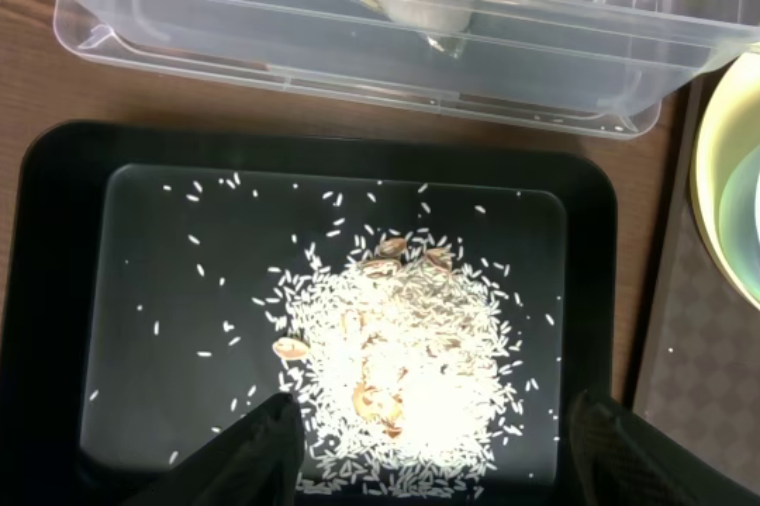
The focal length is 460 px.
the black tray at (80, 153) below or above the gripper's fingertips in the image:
above
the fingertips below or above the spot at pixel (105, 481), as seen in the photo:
above
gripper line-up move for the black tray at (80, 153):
left 7 in and up 1 in
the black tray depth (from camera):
9 in
